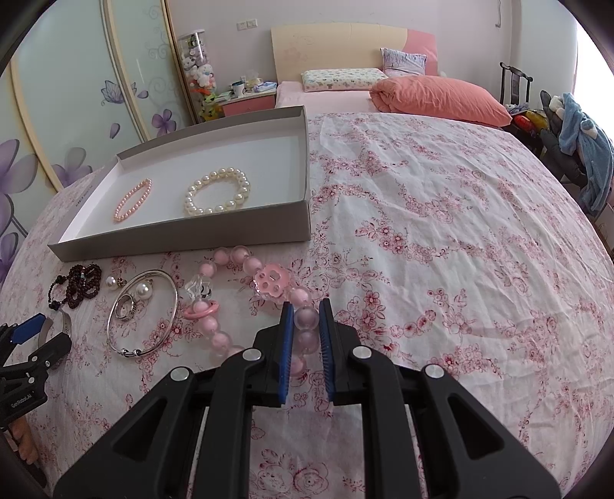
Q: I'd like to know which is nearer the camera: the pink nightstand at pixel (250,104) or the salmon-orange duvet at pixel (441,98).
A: The nearer one is the salmon-orange duvet.
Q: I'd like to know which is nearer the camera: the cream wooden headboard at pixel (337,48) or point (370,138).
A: The nearer one is point (370,138).
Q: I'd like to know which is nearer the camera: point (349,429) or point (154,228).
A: The nearer one is point (349,429).
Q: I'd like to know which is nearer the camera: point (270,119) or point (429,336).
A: The nearer one is point (429,336).
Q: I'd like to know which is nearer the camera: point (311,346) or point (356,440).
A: The nearer one is point (356,440).
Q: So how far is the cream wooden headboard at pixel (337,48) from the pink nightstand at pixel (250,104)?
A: Straight line: 88 cm.
